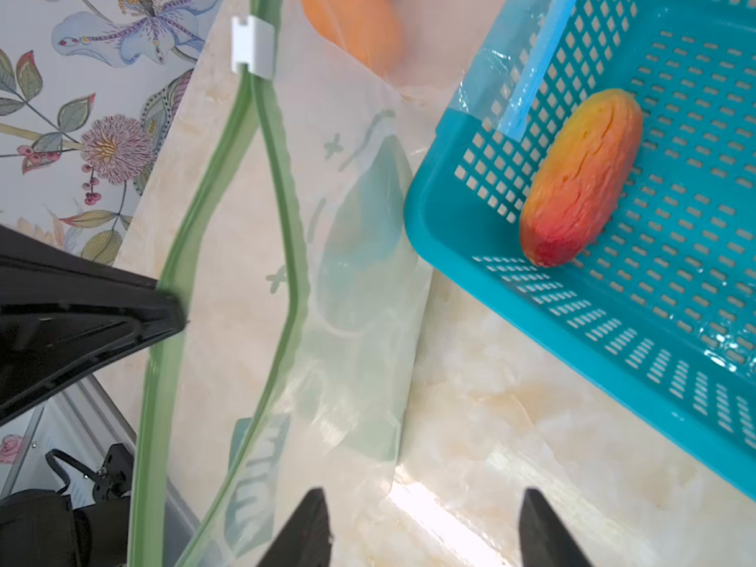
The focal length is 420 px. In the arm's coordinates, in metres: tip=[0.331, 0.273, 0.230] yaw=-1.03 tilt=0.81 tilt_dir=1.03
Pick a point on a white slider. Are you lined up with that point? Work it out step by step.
White slider: at (252, 45)
Spot straight below the gripper: (572, 434)
Error right in the image: about -0.056 m
Error up in the image: about 0.126 m
Image right, in the arm's axes = (cos(yaw), sin(yaw)) = (cos(-1.03), sin(-1.03)) = (0.515, -0.857)
Image up, in the arm's axes = (-sin(yaw), cos(yaw)) = (0.857, 0.515)
Move = error right * image right + error up * image up = -0.056 * (0.515, -0.857) + 0.126 * (0.857, 0.515) = (0.079, 0.113) m
Target = tip + move = (0.331, 0.273) + (0.079, 0.113) = (0.410, 0.386) m
Length of the move = sqrt(0.079^2 + 0.113^2) = 0.138 m
Lined up (within 0.02 m)? 0.138 >= 0.02, so no
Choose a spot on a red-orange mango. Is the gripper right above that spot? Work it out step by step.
Red-orange mango: at (581, 175)
Spot straight below the gripper: (572, 434)
Error right in the image: about 0.023 m
Error up in the image: about 0.146 m
Image right, in the arm's axes = (cos(yaw), sin(yaw)) = (cos(-1.03), sin(-1.03)) = (0.515, -0.857)
Image up, in the arm's axes = (-sin(yaw), cos(yaw)) = (0.857, 0.515)
Move = error right * image right + error up * image up = 0.023 * (0.515, -0.857) + 0.146 * (0.857, 0.515) = (0.137, 0.055) m
Target = tip + move = (0.331, 0.273) + (0.137, 0.055) = (0.468, 0.328) m
Length of the move = sqrt(0.137^2 + 0.055^2) = 0.148 m
Lined up (within 0.02 m)? 0.148 >= 0.02, so no
